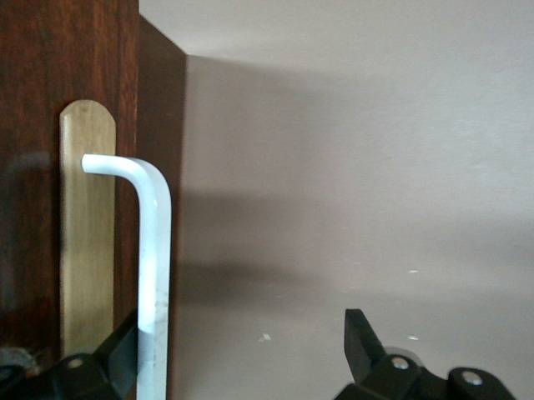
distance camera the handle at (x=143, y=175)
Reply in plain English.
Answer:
Depth: 122 mm.
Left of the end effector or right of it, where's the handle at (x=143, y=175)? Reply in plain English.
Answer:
Left.
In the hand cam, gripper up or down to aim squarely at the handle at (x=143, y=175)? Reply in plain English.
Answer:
Up, in the camera frame.
